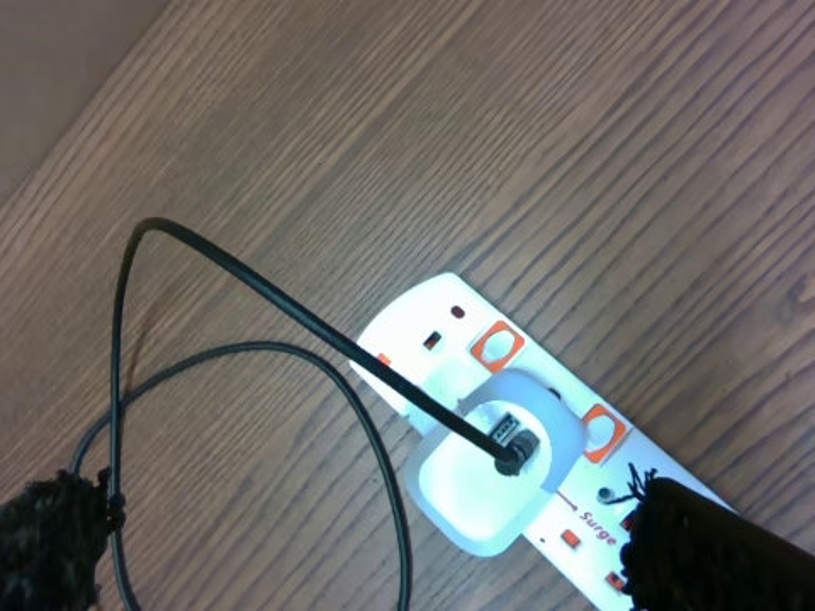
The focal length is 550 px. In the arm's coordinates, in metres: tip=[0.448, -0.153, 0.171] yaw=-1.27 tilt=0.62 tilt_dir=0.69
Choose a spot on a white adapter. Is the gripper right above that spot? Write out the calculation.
White adapter: pixel (474, 501)
Going straight down, the gripper lands at: (457, 436)
Offset right in the picture ~ 0.005 m
Offset up in the picture ~ -0.025 m
Picture right, in the arm's axes = (cos(yaw), sin(yaw)) = (cos(-1.27), sin(-1.27)) = (0.296, -0.955)
Picture up, in the arm's axes = (-sin(yaw), cos(yaw)) = (0.955, 0.296)
Move = offset right * picture right + offset up * picture up = 0.005 * (0.296, -0.955) + (-0.025) * (0.955, 0.296) = (-0.022, -0.012) m
Target = tip + move = (0.448, -0.153) + (-0.022, -0.012) = (0.426, -0.165) m
Distance to move = sqrt((-0.022)**2 + (-0.012)**2) = 0.025 m
Lined up (within 0.02 m)? 0.025 >= 0.02, so no
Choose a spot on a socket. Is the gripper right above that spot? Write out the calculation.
Socket: pixel (472, 347)
Going straight down, the gripper lands at: (457, 436)
Offset right in the picture ~ 0.003 m
Offset up in the picture ~ 0.036 m
Picture right, in the arm's axes = (cos(yaw), sin(yaw)) = (cos(-1.27), sin(-1.27)) = (0.296, -0.955)
Picture up, in the arm's axes = (-sin(yaw), cos(yaw)) = (0.955, 0.296)
Move = offset right * picture right + offset up * picture up = 0.003 * (0.296, -0.955) + 0.036 * (0.955, 0.296) = (0.035, 0.008) m
Target = tip + move = (0.448, -0.153) + (0.035, 0.008) = (0.483, -0.145) m
Distance to move = sqrt(0.035**2 + 0.008**2) = 0.036 m
Lined up (within 0.02 m)? 0.036 >= 0.02, so no
